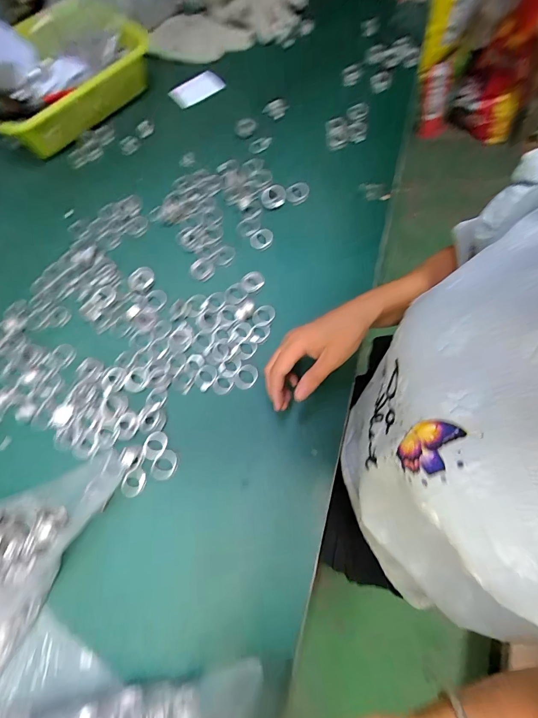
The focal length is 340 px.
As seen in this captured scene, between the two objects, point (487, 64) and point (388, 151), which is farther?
point (487, 64)

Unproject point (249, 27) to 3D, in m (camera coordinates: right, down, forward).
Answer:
(-0.040, -0.664, 0.673)

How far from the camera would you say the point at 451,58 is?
1322 mm

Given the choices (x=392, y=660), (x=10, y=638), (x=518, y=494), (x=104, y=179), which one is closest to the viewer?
(x=518, y=494)

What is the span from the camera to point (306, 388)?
0.335 metres

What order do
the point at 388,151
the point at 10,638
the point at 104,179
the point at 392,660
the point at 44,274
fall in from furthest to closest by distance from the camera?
the point at 392,660 → the point at 104,179 → the point at 388,151 → the point at 44,274 → the point at 10,638

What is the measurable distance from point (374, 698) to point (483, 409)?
117.0 cm

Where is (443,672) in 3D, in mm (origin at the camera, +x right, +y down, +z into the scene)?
(498, 893, 957)

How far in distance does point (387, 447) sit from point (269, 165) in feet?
1.475

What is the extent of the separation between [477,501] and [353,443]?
0.817 feet

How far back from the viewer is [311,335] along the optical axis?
0.331 m

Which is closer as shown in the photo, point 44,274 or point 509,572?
point 509,572

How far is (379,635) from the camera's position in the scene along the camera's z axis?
102.9cm

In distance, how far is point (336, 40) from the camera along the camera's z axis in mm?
735

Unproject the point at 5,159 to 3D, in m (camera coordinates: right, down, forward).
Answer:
(-0.452, -0.342, 0.575)

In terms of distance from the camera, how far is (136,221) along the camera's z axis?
49.7 cm

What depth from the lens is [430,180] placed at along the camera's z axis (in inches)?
58.24

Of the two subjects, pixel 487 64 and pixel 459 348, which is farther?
pixel 487 64

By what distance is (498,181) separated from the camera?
1.517 m

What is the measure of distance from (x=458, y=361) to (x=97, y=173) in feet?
2.139

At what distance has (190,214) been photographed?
19.46 inches

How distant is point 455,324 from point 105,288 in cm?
42.0

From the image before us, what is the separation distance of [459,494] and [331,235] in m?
0.398
